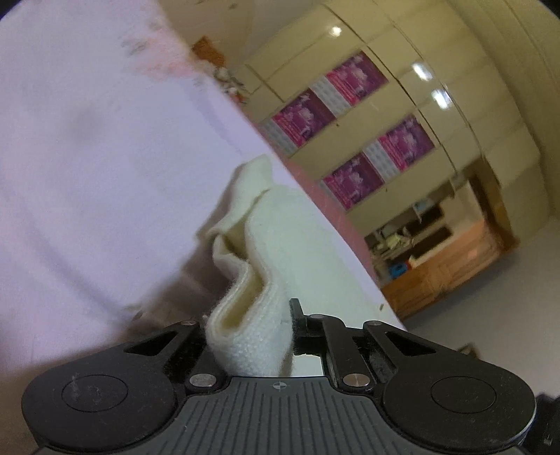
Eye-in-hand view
> How far is it from the spot at pixel 422,120 over to the spot at pixel 93,61?
[A] 0.60 m [B] 2.60 m [C] 0.98 m [D] 1.60 m
[B] 2.60 m
> Depth order question: does the spot at pixel 433,92 come after the spot at pixel 397,222 going away from the camera?
[A] No [B] Yes
[A] No
> What is the true 3D distance from the spot at pixel 456,292 to the spot at pixel 442,215?
[A] 1.66 m [B] 2.66 m [C] 6.82 m [D] 4.26 m
[B] 2.66 m
